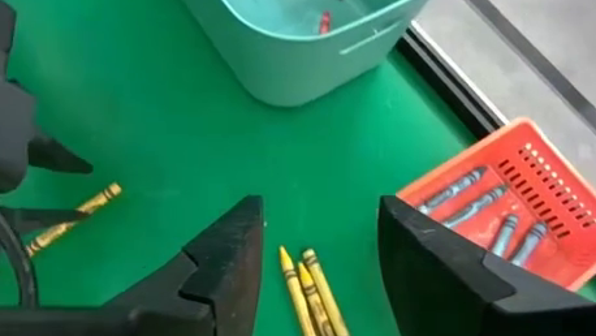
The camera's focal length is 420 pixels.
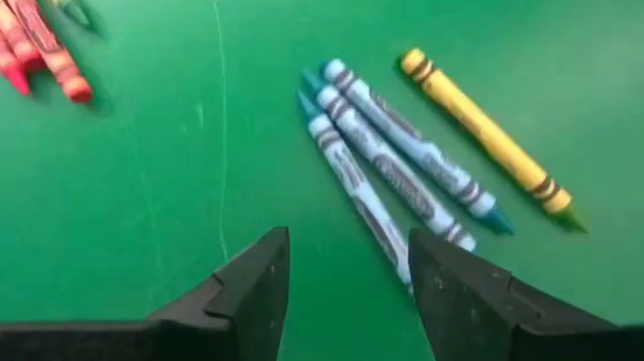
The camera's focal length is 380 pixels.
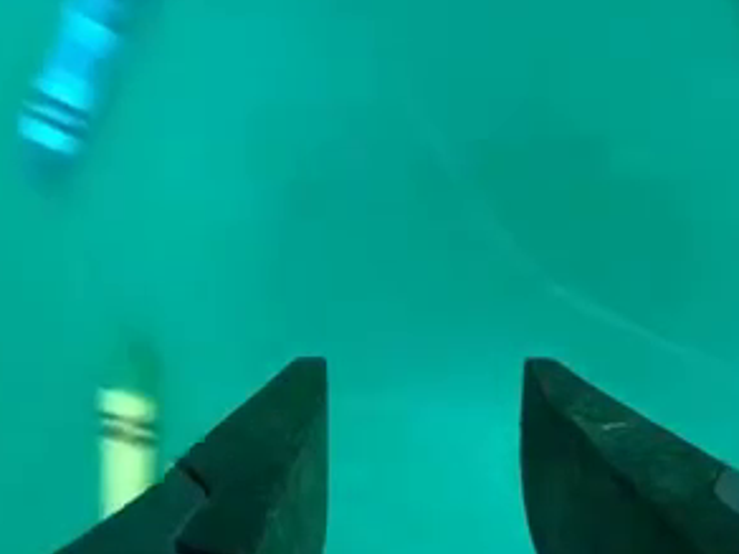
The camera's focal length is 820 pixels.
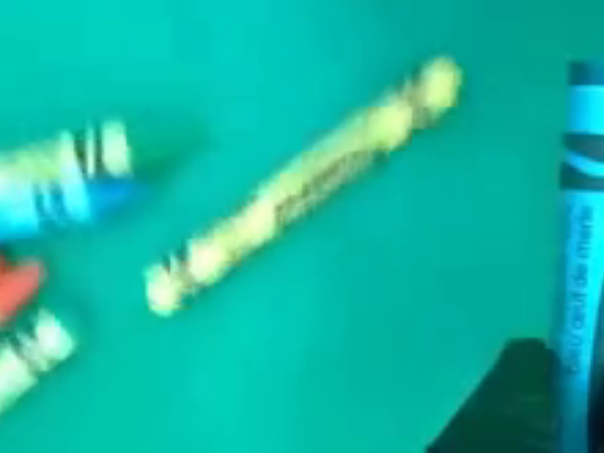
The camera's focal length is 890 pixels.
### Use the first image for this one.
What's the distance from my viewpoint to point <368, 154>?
About 366 mm

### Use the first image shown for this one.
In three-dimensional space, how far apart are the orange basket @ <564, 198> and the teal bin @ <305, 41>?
About 234 mm

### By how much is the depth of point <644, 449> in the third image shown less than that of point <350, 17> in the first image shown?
338 mm

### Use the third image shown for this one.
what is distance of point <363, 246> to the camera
About 185 mm

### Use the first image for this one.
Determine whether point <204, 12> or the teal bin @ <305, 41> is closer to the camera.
The teal bin @ <305, 41>

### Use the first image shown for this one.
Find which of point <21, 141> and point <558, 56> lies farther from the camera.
Point <558, 56>

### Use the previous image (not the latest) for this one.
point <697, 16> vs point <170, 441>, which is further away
Point <170, 441>

